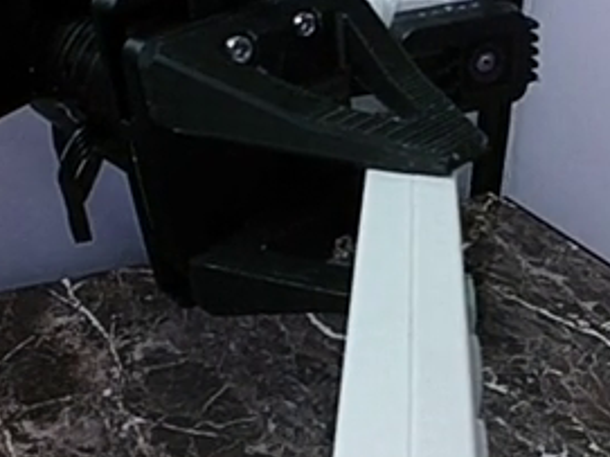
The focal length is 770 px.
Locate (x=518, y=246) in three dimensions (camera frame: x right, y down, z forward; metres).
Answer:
(0.227, 0.020, 0.798)

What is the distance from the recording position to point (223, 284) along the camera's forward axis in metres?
0.210

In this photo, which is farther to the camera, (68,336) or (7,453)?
(68,336)

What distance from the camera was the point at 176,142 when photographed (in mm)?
201

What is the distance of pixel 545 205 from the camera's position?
885mm

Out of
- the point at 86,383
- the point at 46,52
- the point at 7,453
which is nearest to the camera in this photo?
the point at 46,52

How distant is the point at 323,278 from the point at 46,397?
0.440 metres

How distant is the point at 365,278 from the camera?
5.03 inches

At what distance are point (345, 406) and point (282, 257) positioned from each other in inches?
4.21

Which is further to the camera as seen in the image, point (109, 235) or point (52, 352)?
point (109, 235)

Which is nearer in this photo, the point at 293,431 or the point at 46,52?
the point at 46,52

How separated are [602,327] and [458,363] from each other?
0.606 meters

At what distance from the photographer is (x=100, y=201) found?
30.06 inches

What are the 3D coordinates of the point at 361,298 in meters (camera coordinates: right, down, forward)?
(0.009, 0.011, 0.123)

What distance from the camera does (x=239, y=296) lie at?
0.209 metres

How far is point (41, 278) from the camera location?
0.769 meters

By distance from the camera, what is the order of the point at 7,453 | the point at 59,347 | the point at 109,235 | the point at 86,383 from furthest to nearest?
the point at 109,235 > the point at 59,347 > the point at 86,383 > the point at 7,453

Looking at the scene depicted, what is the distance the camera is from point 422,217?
0.468ft

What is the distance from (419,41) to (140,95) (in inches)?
3.94

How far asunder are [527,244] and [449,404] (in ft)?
2.389

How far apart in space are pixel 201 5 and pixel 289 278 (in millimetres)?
75

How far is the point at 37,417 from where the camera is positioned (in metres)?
0.549

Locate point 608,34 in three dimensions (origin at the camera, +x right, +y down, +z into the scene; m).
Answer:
(0.315, -0.203, 0.744)
